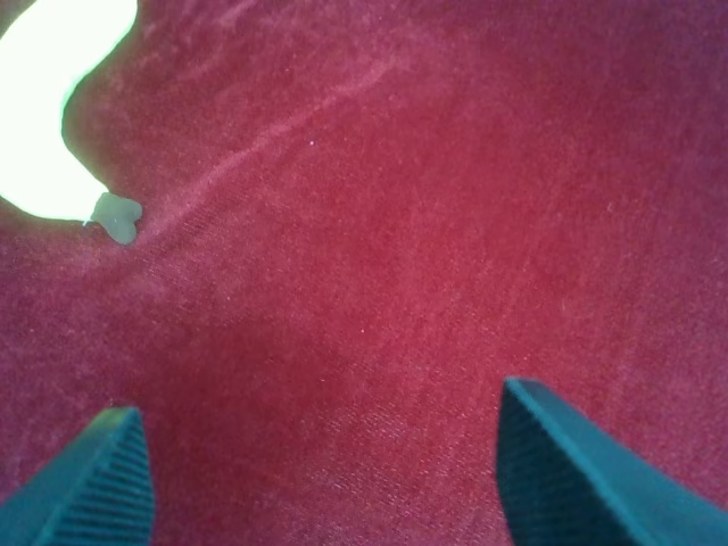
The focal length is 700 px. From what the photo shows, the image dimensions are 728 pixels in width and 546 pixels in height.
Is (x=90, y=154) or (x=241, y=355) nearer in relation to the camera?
(x=241, y=355)

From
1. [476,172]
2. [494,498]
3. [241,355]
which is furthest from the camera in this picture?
[476,172]

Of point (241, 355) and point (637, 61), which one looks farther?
point (637, 61)

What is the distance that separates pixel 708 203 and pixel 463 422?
0.611ft

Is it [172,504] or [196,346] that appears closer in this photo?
[172,504]

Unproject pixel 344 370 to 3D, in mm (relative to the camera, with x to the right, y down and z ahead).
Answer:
(-14, 42, 356)

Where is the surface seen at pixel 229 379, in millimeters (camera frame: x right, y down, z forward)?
(-72, 47, 357)

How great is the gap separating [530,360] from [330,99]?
199 millimetres

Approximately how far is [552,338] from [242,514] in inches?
6.91

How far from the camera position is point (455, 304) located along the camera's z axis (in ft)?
1.211

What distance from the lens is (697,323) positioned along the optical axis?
14.14 inches

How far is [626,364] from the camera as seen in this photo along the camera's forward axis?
35.2cm

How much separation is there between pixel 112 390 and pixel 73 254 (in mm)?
85

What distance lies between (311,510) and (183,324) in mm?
118

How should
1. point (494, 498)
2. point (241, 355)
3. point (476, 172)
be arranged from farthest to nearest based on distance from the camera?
point (476, 172) > point (241, 355) > point (494, 498)

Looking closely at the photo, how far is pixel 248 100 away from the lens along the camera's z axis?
431mm

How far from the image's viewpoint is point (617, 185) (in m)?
0.396

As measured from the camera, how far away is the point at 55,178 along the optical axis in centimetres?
37.9

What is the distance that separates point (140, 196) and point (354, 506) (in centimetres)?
21.3

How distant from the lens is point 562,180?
1.308 ft

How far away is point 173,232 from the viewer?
0.393 m

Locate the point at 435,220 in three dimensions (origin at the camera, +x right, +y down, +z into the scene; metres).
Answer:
(0.036, -0.038, 0.391)

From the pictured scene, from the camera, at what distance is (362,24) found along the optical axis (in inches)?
17.85
